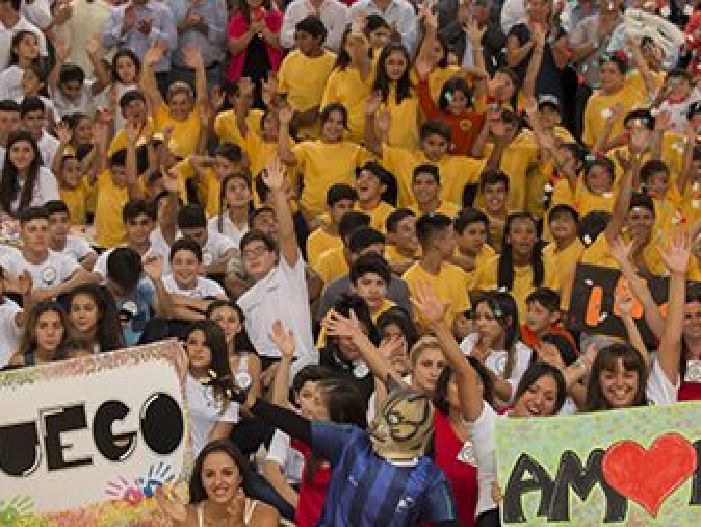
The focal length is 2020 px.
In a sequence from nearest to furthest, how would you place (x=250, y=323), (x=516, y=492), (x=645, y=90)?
(x=516, y=492) < (x=250, y=323) < (x=645, y=90)

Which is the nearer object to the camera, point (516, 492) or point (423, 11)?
point (516, 492)

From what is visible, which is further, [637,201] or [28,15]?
[28,15]

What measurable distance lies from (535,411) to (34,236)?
3377 millimetres

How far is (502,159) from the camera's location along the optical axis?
39.9 feet

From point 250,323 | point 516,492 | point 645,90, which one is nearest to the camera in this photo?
point 516,492

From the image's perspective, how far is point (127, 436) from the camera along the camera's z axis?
7.94 meters

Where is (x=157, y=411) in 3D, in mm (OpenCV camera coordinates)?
(-764, 584, 7947)

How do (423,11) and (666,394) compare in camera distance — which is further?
(423,11)

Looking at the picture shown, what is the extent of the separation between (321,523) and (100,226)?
439 cm

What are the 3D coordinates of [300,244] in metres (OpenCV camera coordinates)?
(-0.28, -0.11, 11.42)

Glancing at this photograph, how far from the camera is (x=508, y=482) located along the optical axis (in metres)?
7.24

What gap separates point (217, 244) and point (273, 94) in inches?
68.3

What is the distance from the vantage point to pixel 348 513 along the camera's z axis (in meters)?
7.46

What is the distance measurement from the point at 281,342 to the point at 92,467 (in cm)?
91

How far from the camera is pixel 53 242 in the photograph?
10.3 m

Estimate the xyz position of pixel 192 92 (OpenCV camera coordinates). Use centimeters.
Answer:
(-98, -106, 1256)

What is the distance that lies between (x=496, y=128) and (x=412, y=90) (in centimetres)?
74

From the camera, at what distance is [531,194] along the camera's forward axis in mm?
12279

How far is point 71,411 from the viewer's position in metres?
7.94

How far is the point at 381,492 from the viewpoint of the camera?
24.1ft

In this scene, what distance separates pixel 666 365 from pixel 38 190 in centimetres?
444

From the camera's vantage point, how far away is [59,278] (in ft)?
33.4
